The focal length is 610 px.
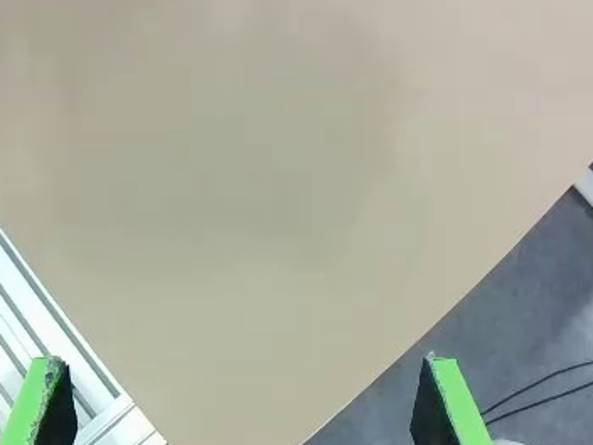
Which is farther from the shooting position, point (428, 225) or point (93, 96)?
point (93, 96)

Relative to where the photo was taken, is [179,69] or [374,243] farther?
[179,69]

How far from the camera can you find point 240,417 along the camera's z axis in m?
0.365

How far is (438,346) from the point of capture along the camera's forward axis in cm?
123.7

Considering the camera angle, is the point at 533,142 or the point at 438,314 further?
the point at 533,142

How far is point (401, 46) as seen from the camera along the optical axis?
0.421m

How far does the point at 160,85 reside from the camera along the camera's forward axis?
42.2 cm

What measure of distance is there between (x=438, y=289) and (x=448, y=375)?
257 mm

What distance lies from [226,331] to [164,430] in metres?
0.076

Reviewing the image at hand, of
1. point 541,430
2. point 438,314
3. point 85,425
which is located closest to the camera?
point 438,314

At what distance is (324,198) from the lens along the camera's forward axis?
1.301 feet

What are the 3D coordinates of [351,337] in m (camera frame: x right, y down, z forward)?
(0.035, 0.071, 0.374)

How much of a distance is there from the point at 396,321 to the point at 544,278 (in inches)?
39.68

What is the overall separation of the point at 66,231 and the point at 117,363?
0.099m

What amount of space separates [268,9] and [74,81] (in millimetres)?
154

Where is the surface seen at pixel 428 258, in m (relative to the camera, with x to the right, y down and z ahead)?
(0.085, 0.022, 0.384)

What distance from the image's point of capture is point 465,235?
0.387 metres

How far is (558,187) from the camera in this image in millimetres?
392

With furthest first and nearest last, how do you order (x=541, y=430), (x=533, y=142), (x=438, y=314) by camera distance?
(x=541, y=430) → (x=533, y=142) → (x=438, y=314)

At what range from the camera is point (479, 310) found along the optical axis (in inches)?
49.23

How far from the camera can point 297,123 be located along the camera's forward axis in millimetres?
410

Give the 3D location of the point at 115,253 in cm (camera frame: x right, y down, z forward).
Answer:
(-12.0, 2.0, 39.4)

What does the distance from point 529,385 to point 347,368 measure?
0.993 m
